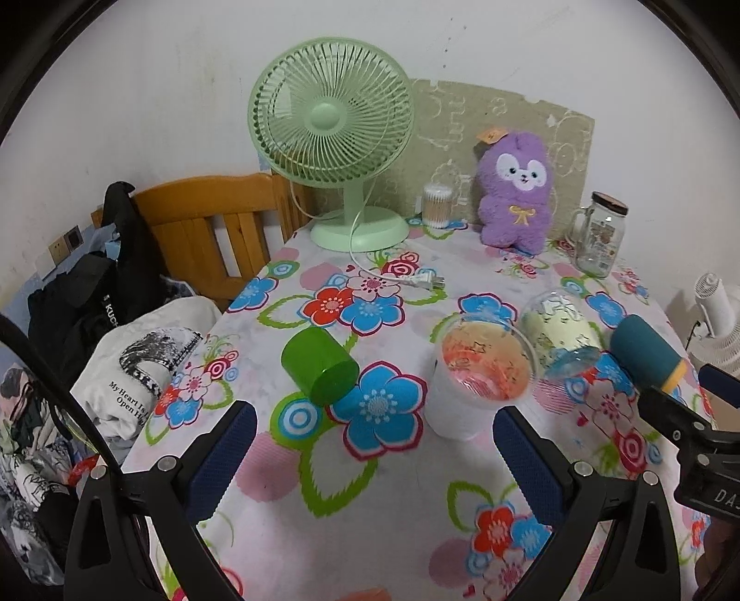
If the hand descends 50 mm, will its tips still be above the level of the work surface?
yes
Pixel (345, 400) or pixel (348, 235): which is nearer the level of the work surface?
pixel (345, 400)
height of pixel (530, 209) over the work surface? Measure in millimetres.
81
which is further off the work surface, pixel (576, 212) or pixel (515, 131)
pixel (515, 131)
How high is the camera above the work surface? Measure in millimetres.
209
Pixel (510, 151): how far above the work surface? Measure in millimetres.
166
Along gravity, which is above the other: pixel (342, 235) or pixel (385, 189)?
pixel (385, 189)
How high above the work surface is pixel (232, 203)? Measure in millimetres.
49
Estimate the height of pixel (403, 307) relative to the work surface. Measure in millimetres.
0
